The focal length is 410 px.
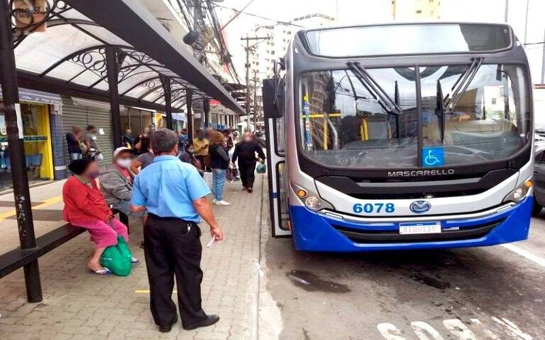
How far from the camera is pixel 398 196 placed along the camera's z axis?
4.48m

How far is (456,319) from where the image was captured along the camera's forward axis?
3805 millimetres

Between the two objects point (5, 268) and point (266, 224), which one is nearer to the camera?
point (5, 268)

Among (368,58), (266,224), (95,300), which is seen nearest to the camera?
(95,300)

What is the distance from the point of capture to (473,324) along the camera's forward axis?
3729 mm

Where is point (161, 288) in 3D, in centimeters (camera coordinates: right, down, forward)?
(-89, 95, 330)

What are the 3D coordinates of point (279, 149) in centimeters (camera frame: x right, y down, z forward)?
(11, -31, 611)

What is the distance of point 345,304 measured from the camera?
4.21 m

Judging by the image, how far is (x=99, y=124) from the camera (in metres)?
15.2

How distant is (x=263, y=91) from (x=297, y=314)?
8.78 ft

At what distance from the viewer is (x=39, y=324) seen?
3428 mm

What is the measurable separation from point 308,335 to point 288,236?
78.0 inches

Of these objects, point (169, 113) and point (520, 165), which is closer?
point (520, 165)

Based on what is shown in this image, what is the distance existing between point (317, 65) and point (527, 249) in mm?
4132

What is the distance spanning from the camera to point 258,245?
6.15 metres

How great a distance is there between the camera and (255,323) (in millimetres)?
3668

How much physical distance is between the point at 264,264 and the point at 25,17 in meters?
3.87

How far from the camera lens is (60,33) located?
6207 mm

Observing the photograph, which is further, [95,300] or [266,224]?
[266,224]

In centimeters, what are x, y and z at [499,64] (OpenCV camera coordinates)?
(256, -119, 466)

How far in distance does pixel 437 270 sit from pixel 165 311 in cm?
341

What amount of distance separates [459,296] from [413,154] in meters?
1.57

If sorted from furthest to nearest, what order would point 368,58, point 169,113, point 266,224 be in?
1. point 169,113
2. point 266,224
3. point 368,58
